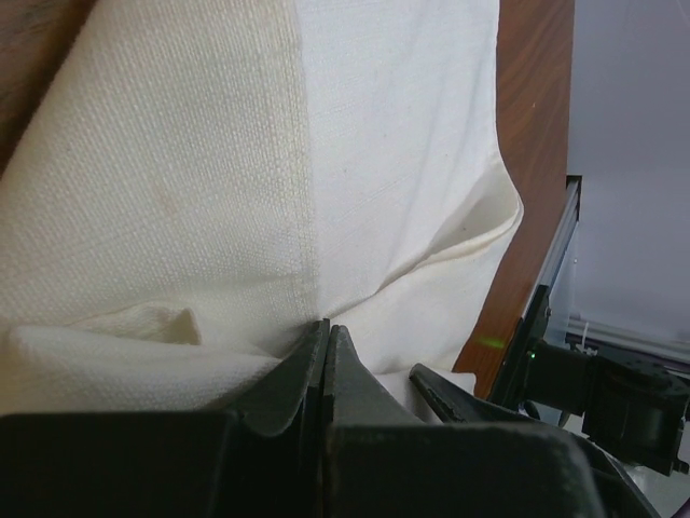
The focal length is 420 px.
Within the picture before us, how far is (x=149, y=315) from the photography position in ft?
0.320

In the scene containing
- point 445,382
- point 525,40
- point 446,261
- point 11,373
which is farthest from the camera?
point 525,40

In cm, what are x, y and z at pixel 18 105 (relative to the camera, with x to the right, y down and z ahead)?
(-5.9, -2.8, 7.4)

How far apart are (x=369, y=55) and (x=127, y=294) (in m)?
0.113

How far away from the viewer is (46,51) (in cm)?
7.6

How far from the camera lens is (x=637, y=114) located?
0.500m

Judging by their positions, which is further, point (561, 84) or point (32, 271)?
point (561, 84)

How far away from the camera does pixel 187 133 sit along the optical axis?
95 millimetres

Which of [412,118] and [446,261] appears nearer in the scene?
[412,118]

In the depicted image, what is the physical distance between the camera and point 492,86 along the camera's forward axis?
0.792 feet

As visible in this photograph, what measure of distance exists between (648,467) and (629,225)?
1.172ft

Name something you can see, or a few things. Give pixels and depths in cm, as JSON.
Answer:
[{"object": "napkin", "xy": [216, 174], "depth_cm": 10.3}]

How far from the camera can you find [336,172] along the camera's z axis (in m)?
0.145

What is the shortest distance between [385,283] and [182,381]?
10.8 cm

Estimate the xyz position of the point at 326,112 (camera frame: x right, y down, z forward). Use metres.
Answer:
(-0.008, -0.049, 0.136)

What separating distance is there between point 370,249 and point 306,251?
0.042 metres

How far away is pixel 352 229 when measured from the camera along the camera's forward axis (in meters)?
0.156

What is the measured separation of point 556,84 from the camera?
15.60 inches
